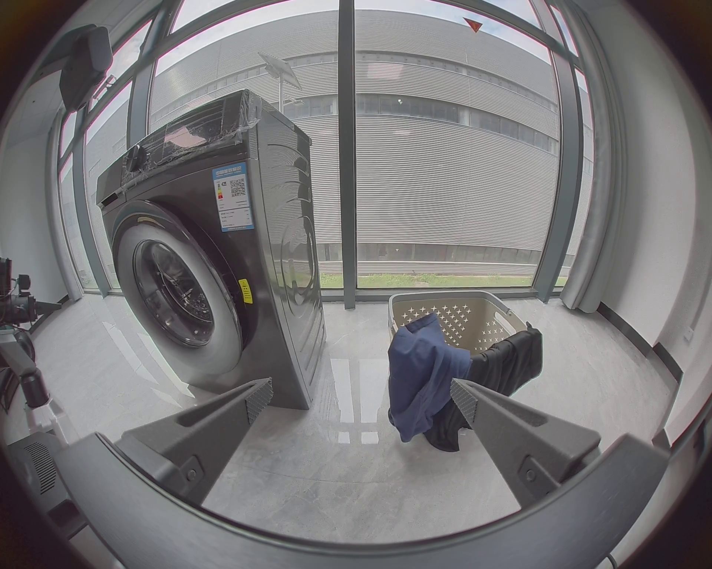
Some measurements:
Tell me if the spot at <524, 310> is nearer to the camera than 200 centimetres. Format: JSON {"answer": true}
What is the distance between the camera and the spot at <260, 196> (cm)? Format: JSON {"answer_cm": 28.8}
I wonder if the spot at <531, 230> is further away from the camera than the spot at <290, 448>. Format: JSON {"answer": true}
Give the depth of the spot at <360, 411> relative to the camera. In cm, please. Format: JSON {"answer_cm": 58.2}
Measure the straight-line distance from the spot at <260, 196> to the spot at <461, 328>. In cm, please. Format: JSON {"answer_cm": 73.1}
